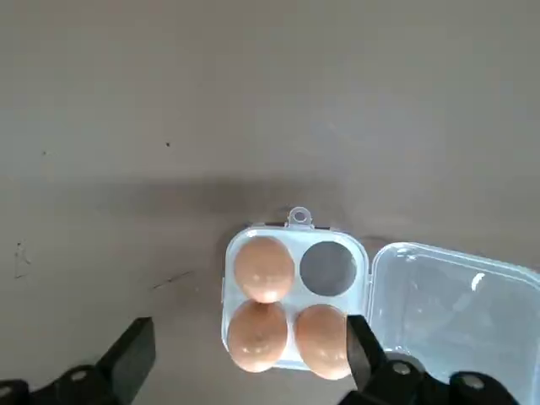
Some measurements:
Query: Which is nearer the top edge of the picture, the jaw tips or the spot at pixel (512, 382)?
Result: the jaw tips
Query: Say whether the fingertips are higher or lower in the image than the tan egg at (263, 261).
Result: lower
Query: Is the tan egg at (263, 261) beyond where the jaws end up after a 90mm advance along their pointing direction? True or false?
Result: false
